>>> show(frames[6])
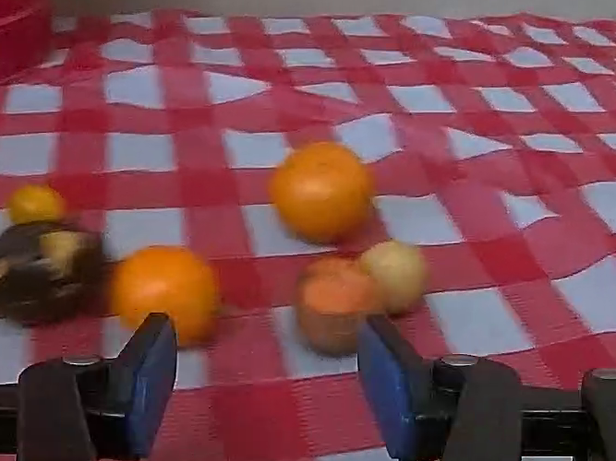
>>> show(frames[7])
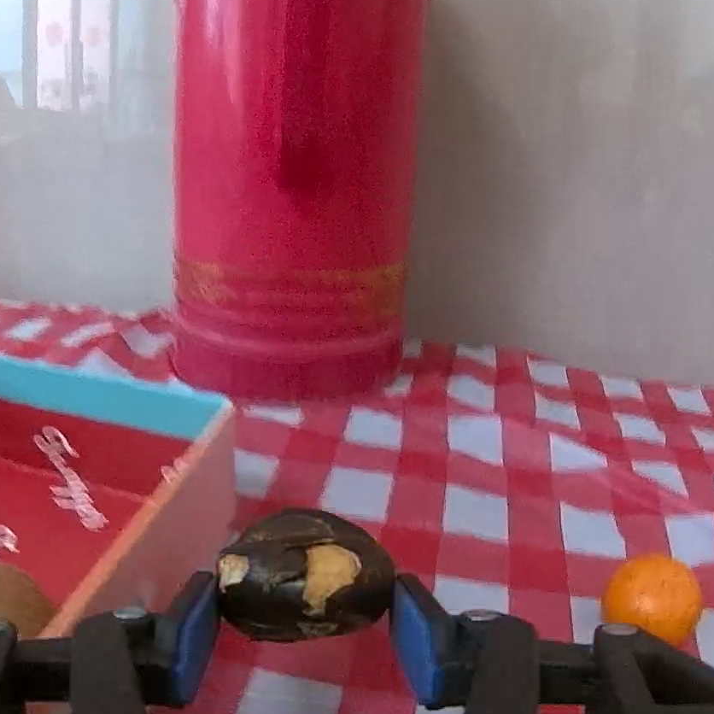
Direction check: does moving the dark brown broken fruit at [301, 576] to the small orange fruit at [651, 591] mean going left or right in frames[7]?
right

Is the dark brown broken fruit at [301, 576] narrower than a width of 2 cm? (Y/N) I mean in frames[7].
N

